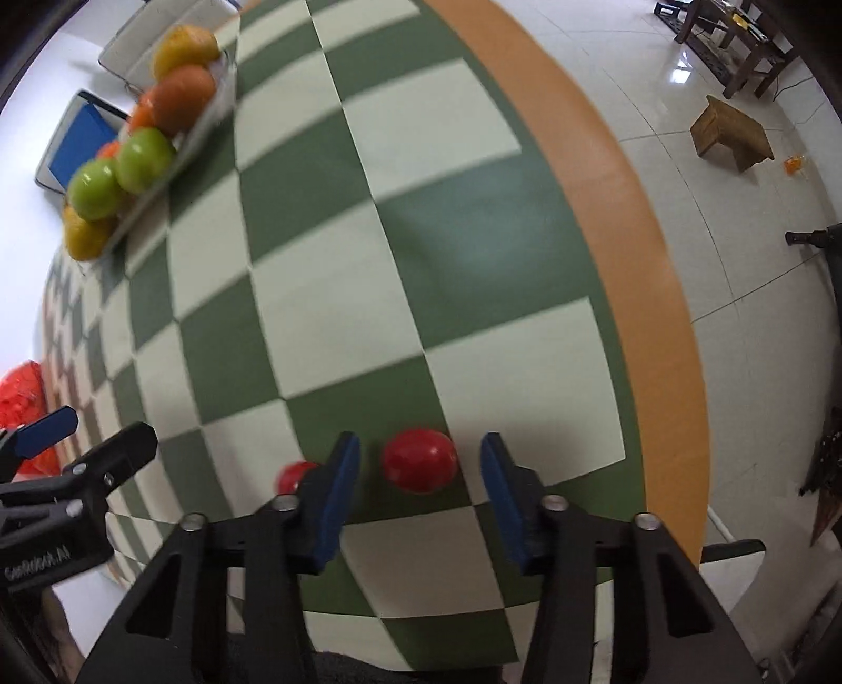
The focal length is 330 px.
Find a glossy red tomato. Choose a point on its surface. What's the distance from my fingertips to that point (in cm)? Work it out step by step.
Where the fingertips would meet: at (421, 446), depth ≈ 12.9 cm
Glossy red tomato: at (419, 459), depth ≈ 12.0 cm
Forward = object depth - fingertip depth = 12.0 - 12.9 = -0.9 cm
Right of the fingertips ≈ -0.1 cm
Down from the fingertips ≈ 0.2 cm
Total distance = √(forward² + right² + down²) = √((-0.9)² + (-0.1)² + 0.2²) = 0.9 cm
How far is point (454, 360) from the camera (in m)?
0.139
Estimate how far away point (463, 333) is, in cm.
13.7
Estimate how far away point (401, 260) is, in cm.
14.2
